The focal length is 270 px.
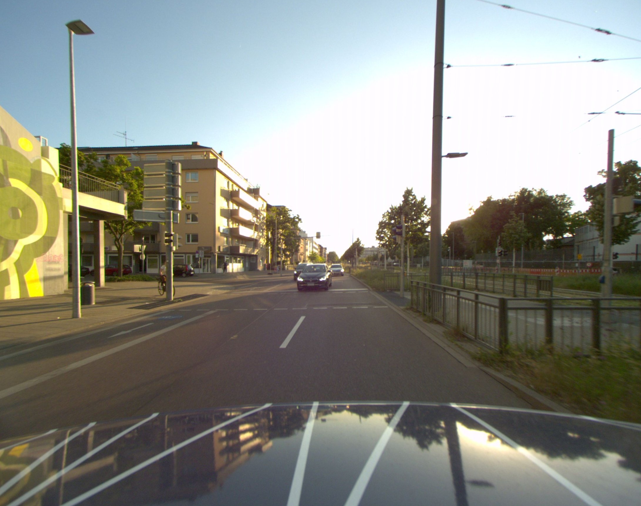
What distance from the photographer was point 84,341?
6037mm

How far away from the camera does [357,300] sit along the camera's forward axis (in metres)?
11.5

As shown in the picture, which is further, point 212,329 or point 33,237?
point 33,237

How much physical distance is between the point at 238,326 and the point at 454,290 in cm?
1116

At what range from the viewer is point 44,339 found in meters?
6.13

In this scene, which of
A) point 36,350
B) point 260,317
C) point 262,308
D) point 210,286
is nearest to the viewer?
point 36,350

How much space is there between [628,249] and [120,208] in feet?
195

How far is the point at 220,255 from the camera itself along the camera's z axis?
3838 centimetres

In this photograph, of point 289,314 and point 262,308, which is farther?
point 262,308

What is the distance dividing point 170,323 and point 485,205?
287 feet

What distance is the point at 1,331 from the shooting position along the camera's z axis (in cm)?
660

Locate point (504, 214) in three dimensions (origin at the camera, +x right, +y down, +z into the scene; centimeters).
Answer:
(3912, -800, 5811)

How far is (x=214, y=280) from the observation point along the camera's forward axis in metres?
25.8

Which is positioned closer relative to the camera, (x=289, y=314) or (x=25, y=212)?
(x=289, y=314)

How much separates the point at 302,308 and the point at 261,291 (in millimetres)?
7286

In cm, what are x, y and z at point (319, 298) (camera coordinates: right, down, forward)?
(-6, 216, 1239)

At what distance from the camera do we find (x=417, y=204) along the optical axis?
55.5ft

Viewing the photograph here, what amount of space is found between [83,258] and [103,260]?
2857cm

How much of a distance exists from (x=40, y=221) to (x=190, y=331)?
1094 centimetres

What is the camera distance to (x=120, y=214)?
662 inches

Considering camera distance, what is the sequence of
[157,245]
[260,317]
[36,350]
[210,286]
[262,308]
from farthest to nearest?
[157,245]
[210,286]
[262,308]
[260,317]
[36,350]

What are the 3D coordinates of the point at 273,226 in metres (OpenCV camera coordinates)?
(-10.95, -5.90, 61.50)

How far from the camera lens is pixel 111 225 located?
20755 millimetres
